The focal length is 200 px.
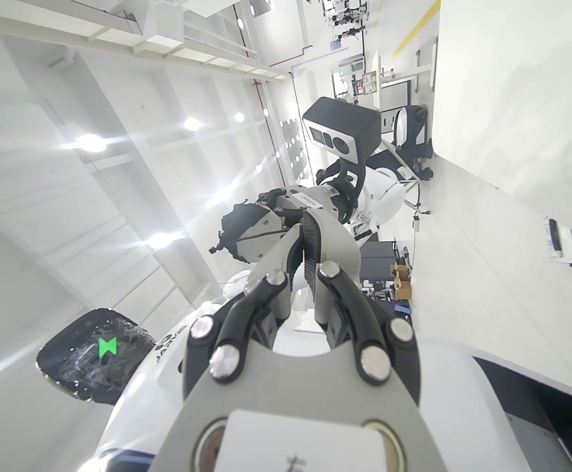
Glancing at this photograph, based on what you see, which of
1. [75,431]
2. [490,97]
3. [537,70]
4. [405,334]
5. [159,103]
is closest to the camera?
[405,334]

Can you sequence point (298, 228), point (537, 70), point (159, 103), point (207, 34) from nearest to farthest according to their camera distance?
point (298, 228) → point (537, 70) → point (159, 103) → point (207, 34)

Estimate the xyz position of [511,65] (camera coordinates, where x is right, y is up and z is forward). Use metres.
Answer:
(0.271, 0.202, 0.258)

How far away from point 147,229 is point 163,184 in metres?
0.988

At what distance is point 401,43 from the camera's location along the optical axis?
10.453ft

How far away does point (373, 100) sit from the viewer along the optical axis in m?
2.760

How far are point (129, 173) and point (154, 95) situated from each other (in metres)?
1.693

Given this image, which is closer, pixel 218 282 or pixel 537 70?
pixel 537 70

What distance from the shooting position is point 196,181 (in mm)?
4725

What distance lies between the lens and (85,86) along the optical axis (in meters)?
3.383

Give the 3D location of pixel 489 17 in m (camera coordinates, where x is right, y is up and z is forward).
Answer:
(0.270, 0.296, 0.287)

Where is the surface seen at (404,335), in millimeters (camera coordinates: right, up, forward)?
(34, -39, 67)

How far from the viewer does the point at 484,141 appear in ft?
1.077

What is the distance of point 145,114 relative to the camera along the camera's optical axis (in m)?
3.938

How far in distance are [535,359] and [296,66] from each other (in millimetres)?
7568

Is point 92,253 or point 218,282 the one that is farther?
point 218,282

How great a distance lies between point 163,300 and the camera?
4441 mm

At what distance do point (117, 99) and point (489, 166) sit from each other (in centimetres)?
530.8

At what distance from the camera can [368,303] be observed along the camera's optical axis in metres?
0.075

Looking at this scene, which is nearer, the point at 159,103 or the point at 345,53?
the point at 159,103

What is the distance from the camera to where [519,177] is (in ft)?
0.859

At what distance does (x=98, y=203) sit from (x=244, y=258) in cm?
490.6

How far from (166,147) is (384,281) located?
551.9 cm
